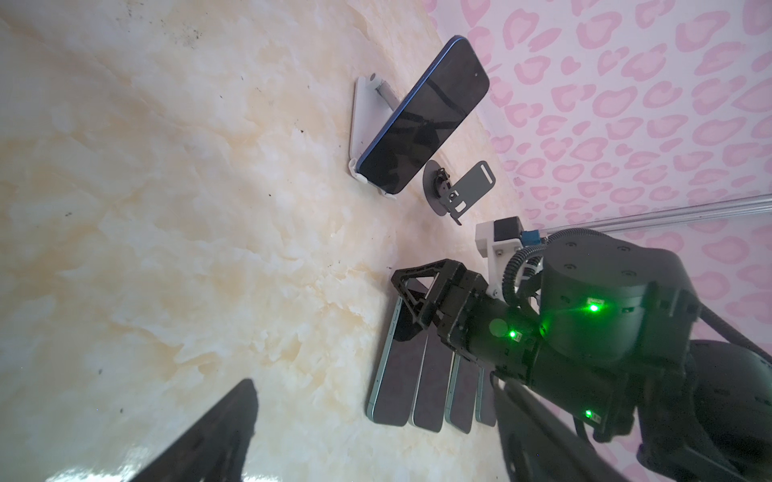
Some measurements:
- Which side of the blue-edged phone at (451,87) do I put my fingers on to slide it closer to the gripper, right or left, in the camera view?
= right
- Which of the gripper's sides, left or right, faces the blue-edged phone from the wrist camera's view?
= right
